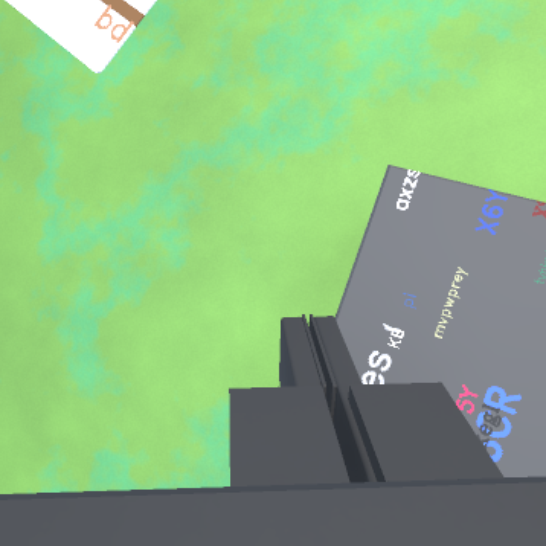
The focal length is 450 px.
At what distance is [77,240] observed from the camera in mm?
189

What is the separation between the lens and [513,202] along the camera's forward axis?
11.4 cm

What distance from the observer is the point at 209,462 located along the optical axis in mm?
167

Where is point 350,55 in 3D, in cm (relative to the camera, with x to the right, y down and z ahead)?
(2.9, -8.3, 17.7)

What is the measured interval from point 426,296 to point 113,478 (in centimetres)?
13.9

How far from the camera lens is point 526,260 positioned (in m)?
0.11

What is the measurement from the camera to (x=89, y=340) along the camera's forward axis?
0.598 ft

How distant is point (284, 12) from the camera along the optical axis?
18.5 cm

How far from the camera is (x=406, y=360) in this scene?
0.374 ft

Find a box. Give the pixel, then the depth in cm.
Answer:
(517, 322), 11.1 cm

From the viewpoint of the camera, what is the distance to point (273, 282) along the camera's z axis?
0.561 ft

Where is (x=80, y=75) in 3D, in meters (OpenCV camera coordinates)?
(-0.088, -0.089, 0.200)
